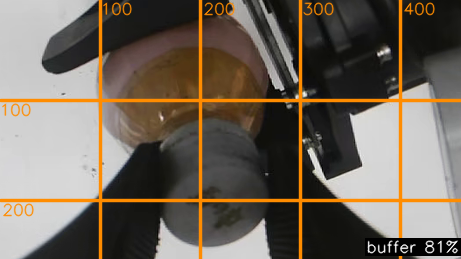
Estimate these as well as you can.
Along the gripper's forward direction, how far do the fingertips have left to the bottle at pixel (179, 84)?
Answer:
19 mm
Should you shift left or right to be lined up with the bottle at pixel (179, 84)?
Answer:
Left
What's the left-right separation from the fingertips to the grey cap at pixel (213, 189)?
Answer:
Left by 1 mm
